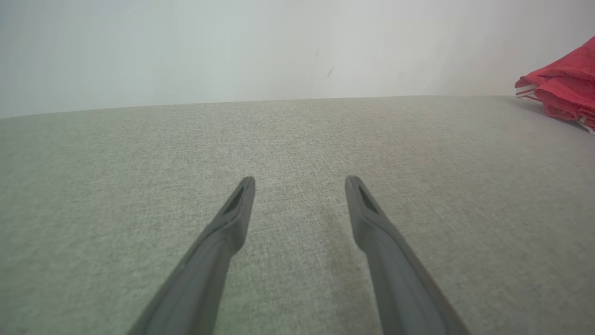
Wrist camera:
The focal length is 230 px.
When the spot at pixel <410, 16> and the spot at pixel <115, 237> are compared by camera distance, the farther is the spot at pixel <410, 16>.
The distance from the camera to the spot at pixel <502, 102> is fourteen inches.
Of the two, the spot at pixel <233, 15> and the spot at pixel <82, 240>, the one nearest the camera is the spot at pixel <82, 240>.
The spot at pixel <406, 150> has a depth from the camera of seven inches.
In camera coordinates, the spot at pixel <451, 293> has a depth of four inches.
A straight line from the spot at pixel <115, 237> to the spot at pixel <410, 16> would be twenty-three inches long.
